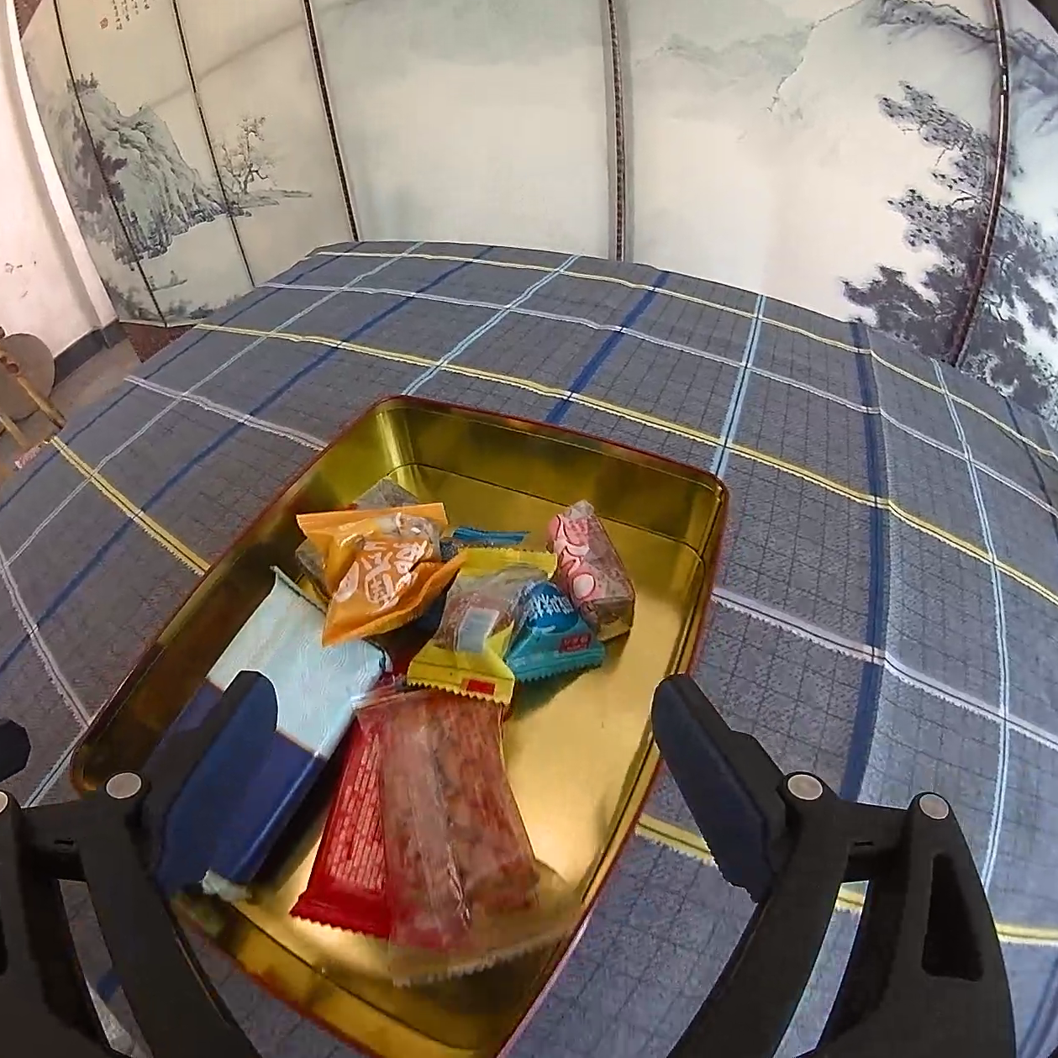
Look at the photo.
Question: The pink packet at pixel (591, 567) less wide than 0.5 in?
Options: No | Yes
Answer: No

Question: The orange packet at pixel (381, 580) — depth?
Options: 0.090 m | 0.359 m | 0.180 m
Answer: 0.180 m

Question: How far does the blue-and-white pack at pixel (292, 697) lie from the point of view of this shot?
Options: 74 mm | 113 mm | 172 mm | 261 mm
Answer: 172 mm

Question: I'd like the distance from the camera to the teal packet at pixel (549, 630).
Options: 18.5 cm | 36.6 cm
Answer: 18.5 cm

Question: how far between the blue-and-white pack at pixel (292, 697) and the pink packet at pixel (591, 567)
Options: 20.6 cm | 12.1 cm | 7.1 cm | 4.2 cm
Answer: 12.1 cm

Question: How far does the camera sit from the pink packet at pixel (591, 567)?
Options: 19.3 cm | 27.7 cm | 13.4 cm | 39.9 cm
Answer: 19.3 cm

